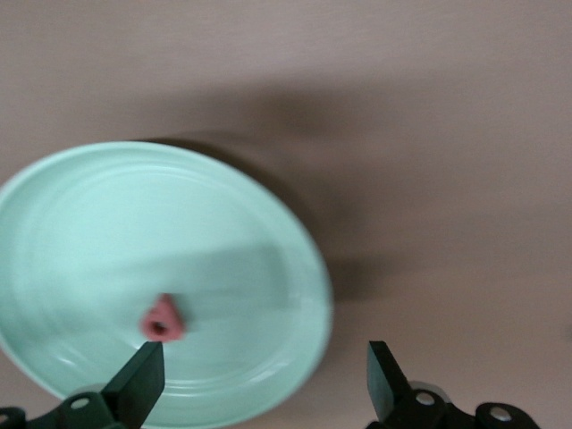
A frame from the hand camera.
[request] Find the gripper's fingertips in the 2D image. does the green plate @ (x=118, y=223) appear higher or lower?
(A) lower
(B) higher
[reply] (B) higher
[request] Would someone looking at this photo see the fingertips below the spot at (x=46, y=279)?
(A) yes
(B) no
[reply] (A) yes
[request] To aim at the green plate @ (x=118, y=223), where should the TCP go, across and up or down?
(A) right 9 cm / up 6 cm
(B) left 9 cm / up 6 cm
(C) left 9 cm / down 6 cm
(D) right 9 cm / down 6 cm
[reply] (B) left 9 cm / up 6 cm
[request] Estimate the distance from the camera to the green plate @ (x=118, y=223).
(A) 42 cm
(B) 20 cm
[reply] (B) 20 cm
